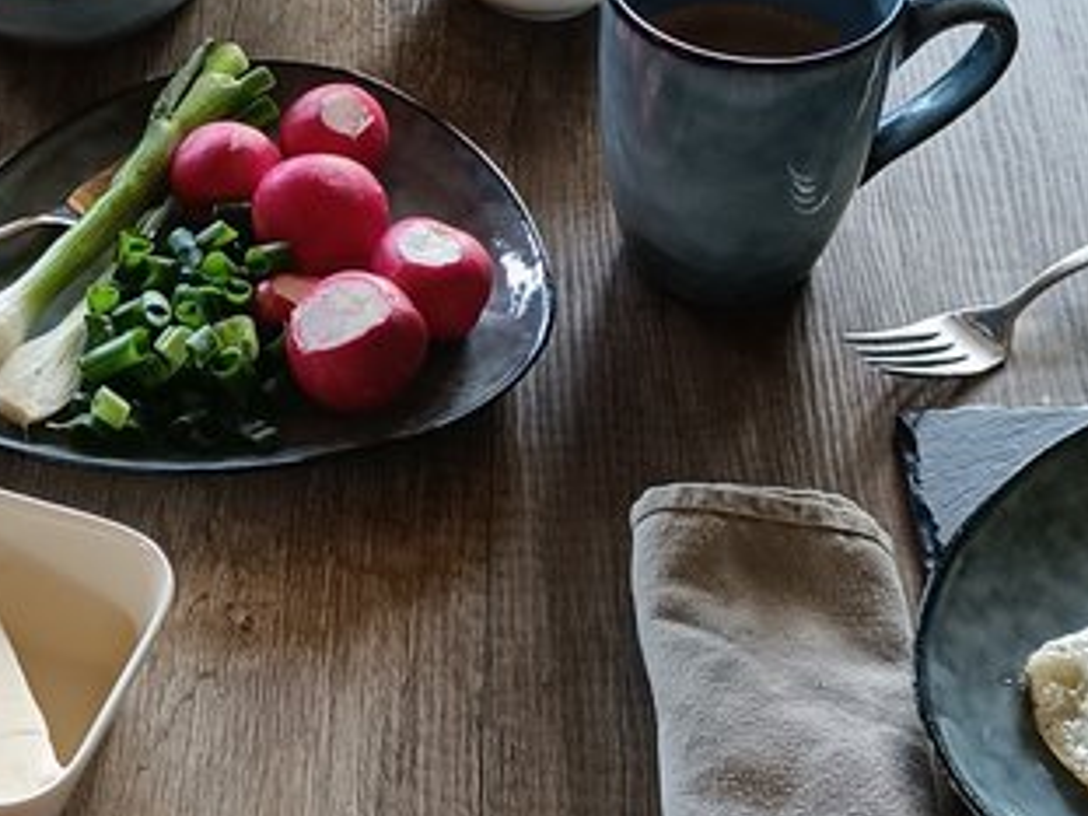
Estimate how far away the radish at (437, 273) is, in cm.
102.1
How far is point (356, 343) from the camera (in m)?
0.995
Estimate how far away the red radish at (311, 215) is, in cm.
104.3
